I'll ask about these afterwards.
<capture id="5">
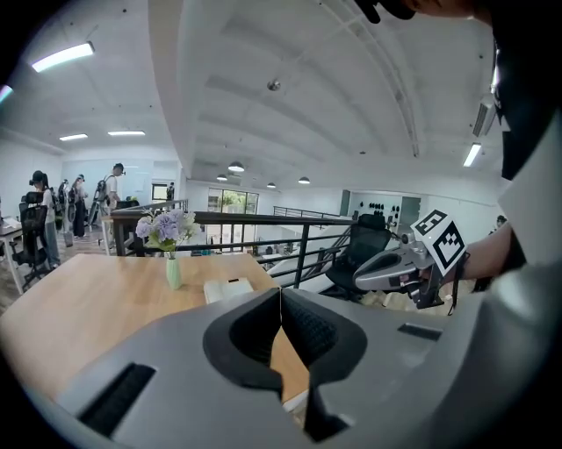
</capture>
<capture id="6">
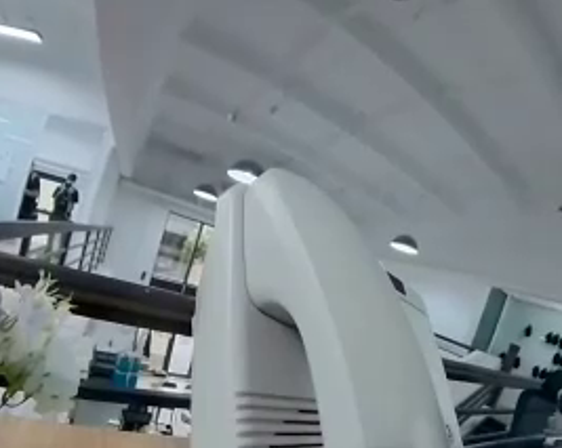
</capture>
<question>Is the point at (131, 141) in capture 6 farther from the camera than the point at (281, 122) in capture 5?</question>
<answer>Yes.</answer>
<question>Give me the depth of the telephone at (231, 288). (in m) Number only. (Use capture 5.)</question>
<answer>0.42</answer>
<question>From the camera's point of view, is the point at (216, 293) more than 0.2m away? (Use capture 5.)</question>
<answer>Yes.</answer>
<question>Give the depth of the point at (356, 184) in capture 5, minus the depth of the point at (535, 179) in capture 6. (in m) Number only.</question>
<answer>1.39</answer>
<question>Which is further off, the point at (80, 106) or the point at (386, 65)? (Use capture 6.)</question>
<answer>point at (80, 106)</answer>
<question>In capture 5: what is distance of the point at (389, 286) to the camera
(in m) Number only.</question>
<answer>0.17</answer>
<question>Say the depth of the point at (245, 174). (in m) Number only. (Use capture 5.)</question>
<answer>6.11</answer>
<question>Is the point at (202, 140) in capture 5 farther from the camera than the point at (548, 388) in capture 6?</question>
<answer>Yes.</answer>
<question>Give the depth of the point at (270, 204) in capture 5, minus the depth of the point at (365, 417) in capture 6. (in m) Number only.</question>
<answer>7.01</answer>
